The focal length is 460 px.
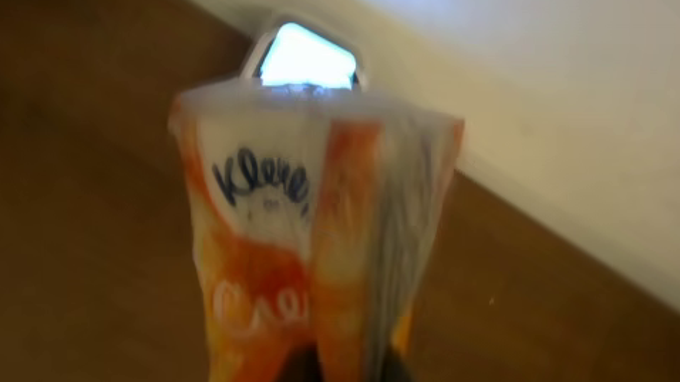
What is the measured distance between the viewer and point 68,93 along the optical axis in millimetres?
368

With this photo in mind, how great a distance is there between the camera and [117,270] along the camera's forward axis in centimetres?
34.0

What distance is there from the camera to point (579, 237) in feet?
1.514

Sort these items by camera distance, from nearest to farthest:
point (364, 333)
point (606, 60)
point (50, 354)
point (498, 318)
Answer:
point (364, 333) → point (606, 60) → point (50, 354) → point (498, 318)

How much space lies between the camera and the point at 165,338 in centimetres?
33.6

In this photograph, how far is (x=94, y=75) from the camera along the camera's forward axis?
37.8 centimetres

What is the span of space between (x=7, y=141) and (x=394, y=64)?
30.3 centimetres

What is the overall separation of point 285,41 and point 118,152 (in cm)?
15.9

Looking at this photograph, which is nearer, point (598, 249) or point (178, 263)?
point (178, 263)

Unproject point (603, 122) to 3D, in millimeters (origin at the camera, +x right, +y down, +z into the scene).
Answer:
(186, -48, 327)

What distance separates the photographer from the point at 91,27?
1.278 ft

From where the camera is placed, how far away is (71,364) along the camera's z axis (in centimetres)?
31.3

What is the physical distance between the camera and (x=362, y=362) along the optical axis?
0.254 feet

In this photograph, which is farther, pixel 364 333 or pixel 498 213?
pixel 498 213

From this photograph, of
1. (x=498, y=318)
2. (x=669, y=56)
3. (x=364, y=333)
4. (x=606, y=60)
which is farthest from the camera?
(x=498, y=318)

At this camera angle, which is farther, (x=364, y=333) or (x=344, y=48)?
(x=344, y=48)

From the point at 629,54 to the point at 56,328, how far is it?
1.358 feet

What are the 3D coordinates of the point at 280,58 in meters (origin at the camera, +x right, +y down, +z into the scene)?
(-0.043, -0.097, 0.342)

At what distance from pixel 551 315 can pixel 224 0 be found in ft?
1.372

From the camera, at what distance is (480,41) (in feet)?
1.049

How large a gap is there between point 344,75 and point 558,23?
146 millimetres

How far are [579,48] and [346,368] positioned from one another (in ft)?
0.931

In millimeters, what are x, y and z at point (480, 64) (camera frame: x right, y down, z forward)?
(101, -91, 336)
